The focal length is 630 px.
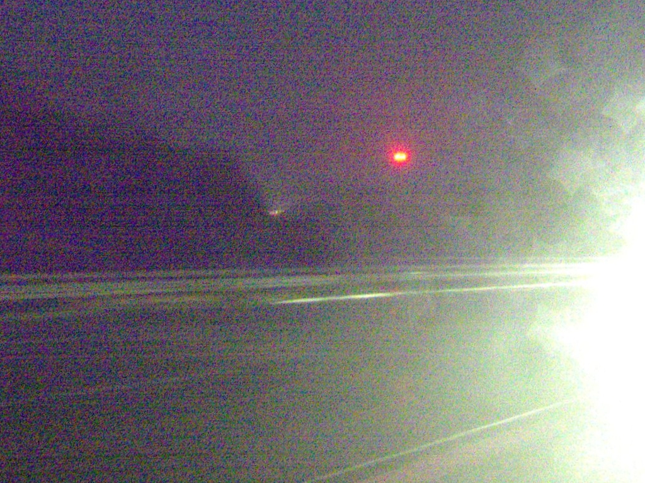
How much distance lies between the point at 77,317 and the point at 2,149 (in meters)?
7.04

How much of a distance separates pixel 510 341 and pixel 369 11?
951 centimetres

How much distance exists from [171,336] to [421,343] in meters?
4.07

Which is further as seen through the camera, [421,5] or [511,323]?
[511,323]

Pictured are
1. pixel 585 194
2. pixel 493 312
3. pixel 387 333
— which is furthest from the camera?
pixel 585 194

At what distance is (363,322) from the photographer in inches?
494

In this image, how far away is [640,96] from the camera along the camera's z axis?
2.37 m

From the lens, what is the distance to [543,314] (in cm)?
1453

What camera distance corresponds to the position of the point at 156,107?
21.2m

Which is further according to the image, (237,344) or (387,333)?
(387,333)

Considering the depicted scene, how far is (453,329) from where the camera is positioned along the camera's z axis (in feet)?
37.9

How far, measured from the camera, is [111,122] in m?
20.4

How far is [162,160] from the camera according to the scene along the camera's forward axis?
24899 millimetres

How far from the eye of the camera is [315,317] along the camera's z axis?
43.3ft

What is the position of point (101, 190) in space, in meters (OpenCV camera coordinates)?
(-7.25, -1.59, 20.84)

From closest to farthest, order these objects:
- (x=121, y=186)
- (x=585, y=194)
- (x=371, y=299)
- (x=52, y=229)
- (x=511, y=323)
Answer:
(x=511, y=323), (x=371, y=299), (x=52, y=229), (x=121, y=186), (x=585, y=194)

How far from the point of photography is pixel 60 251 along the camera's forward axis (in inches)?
815

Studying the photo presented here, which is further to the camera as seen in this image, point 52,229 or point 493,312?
point 52,229

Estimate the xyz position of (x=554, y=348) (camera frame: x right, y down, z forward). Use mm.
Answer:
(3533, 1559, 9381)

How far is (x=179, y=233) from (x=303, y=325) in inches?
515

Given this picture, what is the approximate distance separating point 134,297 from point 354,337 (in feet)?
22.8

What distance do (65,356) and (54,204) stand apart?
1467 cm

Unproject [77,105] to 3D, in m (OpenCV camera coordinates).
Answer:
(-7.73, -4.11, 20.05)
